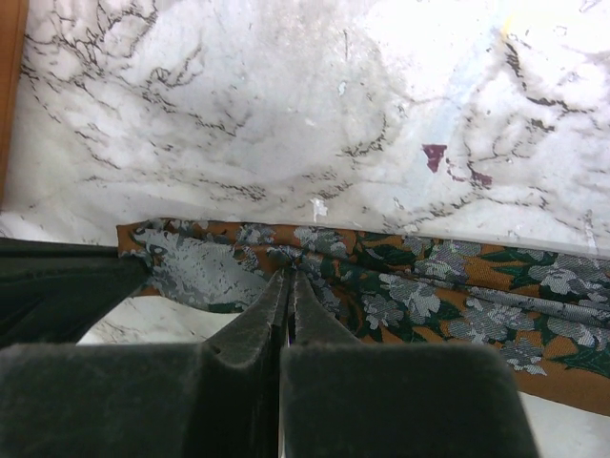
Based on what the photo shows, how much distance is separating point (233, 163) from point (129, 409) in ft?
0.425

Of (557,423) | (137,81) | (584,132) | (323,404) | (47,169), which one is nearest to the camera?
(323,404)

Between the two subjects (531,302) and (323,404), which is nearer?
(323,404)

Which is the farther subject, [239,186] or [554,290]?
[239,186]

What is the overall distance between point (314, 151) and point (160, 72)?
73 mm

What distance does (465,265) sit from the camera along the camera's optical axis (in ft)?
0.413

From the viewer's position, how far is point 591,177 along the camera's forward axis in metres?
0.111

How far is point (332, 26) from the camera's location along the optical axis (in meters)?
0.125

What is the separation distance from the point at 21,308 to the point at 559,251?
177mm

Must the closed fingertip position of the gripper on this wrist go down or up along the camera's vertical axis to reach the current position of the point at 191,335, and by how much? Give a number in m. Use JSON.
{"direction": "down", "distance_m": 0.033}

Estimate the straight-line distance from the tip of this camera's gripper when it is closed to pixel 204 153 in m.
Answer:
0.064

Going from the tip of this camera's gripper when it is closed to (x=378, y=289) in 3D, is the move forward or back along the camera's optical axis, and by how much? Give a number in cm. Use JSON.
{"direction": "back", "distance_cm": 1.8}

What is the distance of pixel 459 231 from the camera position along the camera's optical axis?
0.422ft

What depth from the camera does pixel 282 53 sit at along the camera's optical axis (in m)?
0.133

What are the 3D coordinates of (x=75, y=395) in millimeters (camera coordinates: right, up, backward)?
(-20, -14, -31)

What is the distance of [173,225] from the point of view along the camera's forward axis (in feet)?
0.538

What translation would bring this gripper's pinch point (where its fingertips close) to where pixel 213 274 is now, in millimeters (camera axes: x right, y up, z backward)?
(-32, 2, -1)

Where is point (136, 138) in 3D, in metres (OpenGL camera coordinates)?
(-0.076, 0.041, -0.166)

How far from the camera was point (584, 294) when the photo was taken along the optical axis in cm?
11.5

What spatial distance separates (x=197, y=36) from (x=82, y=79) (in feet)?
0.213

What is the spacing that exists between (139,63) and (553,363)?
187 mm

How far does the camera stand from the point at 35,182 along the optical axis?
197 millimetres

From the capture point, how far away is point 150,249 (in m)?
0.153

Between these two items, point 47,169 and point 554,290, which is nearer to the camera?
point 554,290

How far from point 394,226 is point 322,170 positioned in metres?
0.034

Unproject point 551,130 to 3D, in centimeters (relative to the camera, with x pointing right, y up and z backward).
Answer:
(7.3, 3.0, -11.1)

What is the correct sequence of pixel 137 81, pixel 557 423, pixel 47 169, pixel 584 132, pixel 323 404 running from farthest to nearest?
1. pixel 47 169
2. pixel 137 81
3. pixel 557 423
4. pixel 584 132
5. pixel 323 404
